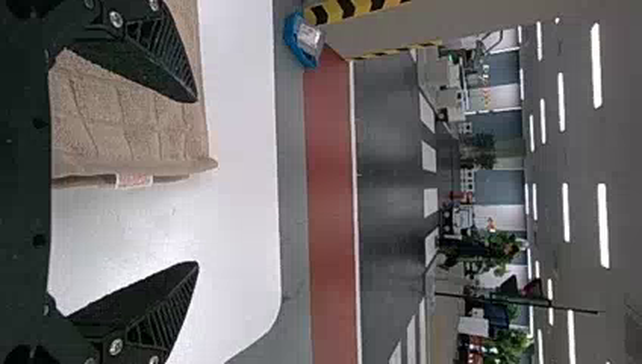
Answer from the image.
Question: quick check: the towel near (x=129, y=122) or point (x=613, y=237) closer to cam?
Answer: towel near (x=129, y=122)

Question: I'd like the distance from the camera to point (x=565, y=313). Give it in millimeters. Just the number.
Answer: 7251

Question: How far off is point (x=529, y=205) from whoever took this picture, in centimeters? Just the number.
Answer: 1226.9

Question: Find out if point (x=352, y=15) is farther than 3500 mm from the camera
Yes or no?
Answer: no

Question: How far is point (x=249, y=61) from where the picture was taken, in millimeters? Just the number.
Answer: 385

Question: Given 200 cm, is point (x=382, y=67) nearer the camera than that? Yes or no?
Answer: no

